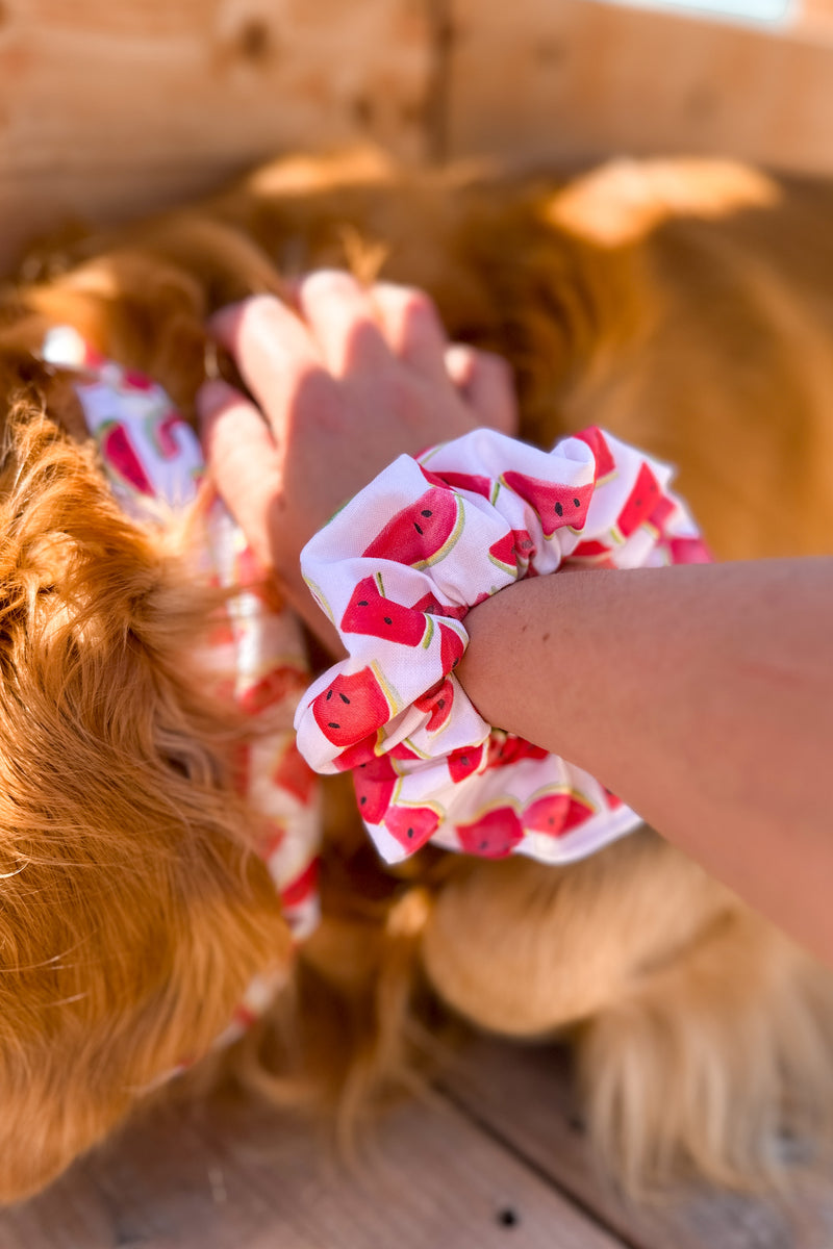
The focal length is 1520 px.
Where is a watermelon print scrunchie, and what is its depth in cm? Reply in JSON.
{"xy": [422, 633], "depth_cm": 38.5}
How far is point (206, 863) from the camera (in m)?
0.45
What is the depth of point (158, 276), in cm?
53.9
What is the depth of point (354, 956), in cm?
55.0
